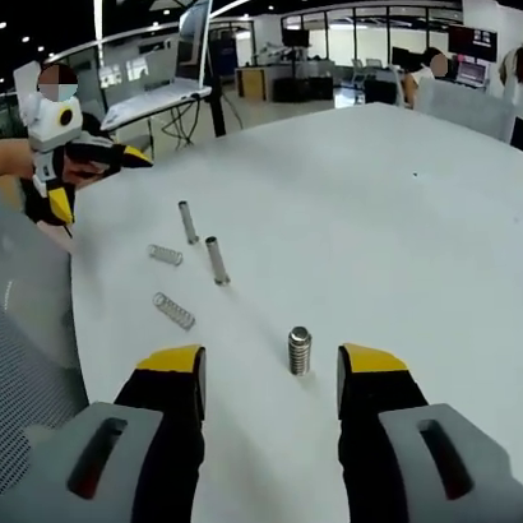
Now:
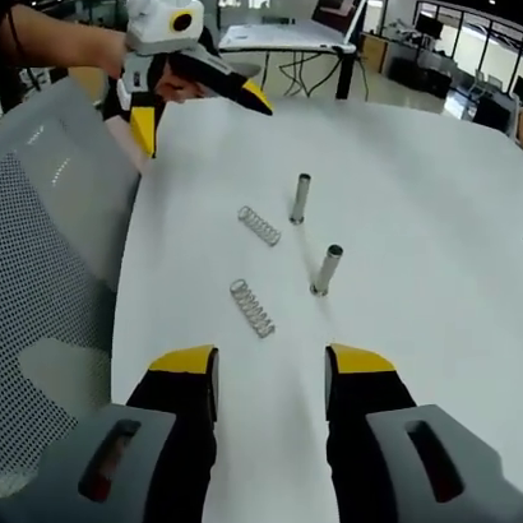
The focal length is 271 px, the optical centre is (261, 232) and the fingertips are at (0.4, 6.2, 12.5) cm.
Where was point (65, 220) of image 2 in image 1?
[20, 315]
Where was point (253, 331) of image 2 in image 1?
[180, 327]
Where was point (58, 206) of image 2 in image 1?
[11, 304]
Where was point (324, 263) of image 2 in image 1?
[210, 254]
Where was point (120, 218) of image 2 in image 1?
[63, 302]
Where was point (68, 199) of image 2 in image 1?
[19, 295]
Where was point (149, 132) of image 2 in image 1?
[65, 204]
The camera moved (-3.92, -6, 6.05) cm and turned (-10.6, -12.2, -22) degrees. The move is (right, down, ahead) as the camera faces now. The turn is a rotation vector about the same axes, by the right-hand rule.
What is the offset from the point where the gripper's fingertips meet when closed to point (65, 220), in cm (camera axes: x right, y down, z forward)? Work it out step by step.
Match in image 1: (20, 315)
Lens distortion: too large to triangulate
Depth ≈ 21.0 cm
Right of the camera ≈ -18.8 cm
Down from the camera ≈ -1.2 cm
From the fingertips = (right, down, depth) - fingertips = (-18.8, -1.2, 21.0) - (0.4, 6.2, 12.5) = (-19.2, -7.4, 8.5) cm
Between the fingers? no
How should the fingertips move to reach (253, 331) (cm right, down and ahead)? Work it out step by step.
Match in image 1: (180, 327)
Lens distortion: small
Without the rotation = (180, 327) rotated by (10.6, 12.2, 22) degrees = (223, 248)
Disparity in y = 248 - 331 = -83 px
Pixels from centre = 248 - 232 = 16 px
Depth = (focal length × move down - pixels from centre × move ahead) / disparity = (271 × (-6) - 16 × 6.05) / (-83) = (-1626 - 96.8) / (-83) = -1722.8 / (-83) = 20.8 cm
Right of the camera ≈ -0.6 cm
Down from the camera ≈ 8.0 cm
From the fingertips = (right, down, depth) - fingertips = (-0.6, 8.0, 20.8) - (0.4, 6.2, 12.5) = (-1.0, 1.8, 8.3) cm
Between the fingers? no
